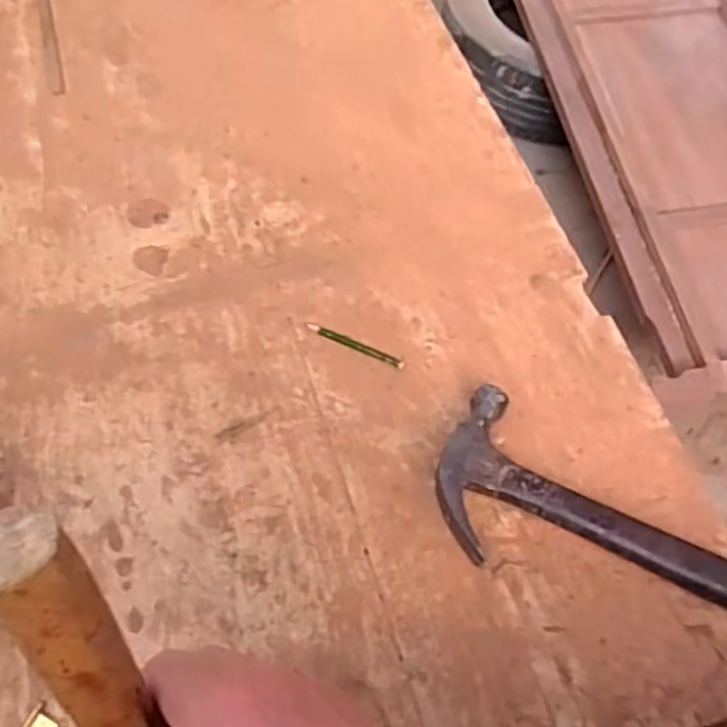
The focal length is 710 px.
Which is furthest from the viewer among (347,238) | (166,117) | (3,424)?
(166,117)

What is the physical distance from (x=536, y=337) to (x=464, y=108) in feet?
0.898

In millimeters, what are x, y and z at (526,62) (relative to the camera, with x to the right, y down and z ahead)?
(346, -639, 1538)

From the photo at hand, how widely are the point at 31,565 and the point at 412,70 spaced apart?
0.711 metres

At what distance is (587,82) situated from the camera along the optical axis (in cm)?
142.0

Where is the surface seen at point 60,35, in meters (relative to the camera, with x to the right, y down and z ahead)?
(-0.345, -0.373, 0.808)

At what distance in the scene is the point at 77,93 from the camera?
771 mm

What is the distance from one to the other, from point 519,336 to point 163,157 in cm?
40.1

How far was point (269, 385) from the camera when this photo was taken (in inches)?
23.94

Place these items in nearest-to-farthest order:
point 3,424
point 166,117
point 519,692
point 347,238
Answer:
point 519,692, point 3,424, point 347,238, point 166,117

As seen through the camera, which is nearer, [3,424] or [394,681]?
[394,681]

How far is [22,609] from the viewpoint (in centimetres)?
19.2

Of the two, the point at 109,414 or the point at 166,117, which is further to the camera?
the point at 166,117

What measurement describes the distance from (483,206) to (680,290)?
0.713 metres

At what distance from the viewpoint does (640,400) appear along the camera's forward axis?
1.964 feet

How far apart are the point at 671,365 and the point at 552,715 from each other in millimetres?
838

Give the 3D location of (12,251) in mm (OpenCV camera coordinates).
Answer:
(-335, -106, 673)

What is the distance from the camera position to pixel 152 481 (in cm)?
56.6

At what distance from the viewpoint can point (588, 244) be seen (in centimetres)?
152.5

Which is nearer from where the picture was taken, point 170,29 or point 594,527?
point 594,527

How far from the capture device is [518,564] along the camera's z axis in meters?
0.541

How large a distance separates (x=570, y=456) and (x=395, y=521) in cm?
15.1

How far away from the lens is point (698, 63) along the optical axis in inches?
61.54
